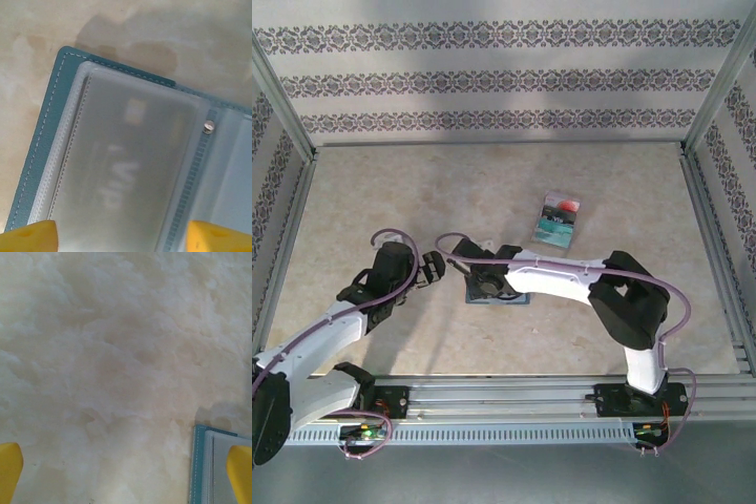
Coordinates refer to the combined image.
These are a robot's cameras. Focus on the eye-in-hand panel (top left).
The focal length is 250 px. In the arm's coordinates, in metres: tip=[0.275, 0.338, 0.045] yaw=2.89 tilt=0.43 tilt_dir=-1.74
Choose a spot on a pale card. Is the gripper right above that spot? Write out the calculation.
Pale card: at (121, 174)
Spot straight below the gripper: (124, 212)
Gap right in the picture ≈ -0.002 m
Gap up in the picture ≈ 0.018 m
Picture right, in the arm's axes = (cos(yaw), sin(yaw)) = (cos(2.89), sin(2.89)) = (-0.969, 0.249)
Picture up, in the arm's axes = (-sin(yaw), cos(yaw)) = (-0.249, -0.969)
Move = gap right × picture right + gap up × picture up = -0.002 × (-0.969, 0.249) + 0.018 × (-0.249, -0.969) = (-0.003, -0.018) m
Goal = tip + move = (0.275, 0.338) + (-0.003, -0.018) = (0.272, 0.320) m
Length of the move = √((-0.003)² + (-0.018)²) = 0.018 m
Lined up (within 0.02 m)? 0.018 < 0.02, so yes
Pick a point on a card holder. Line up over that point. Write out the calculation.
Card holder: at (41, 141)
Spot straight below the gripper: (124, 212)
Gap right in the picture ≈ -0.042 m
Gap up in the picture ≈ 0.034 m
Picture right, in the arm's axes = (cos(yaw), sin(yaw)) = (cos(2.89), sin(2.89)) = (-0.969, 0.249)
Picture up, in the arm's axes = (-sin(yaw), cos(yaw)) = (-0.249, -0.969)
Move = gap right × picture right + gap up × picture up = -0.042 × (-0.969, 0.249) + 0.034 × (-0.249, -0.969) = (0.032, -0.043) m
Goal = tip + move = (0.275, 0.338) + (0.032, -0.043) = (0.307, 0.295) m
Length of the move = √(0.032² + (-0.043)²) = 0.054 m
Lined up before moving (within 0.02 m)? 0.054 ≥ 0.02, so no
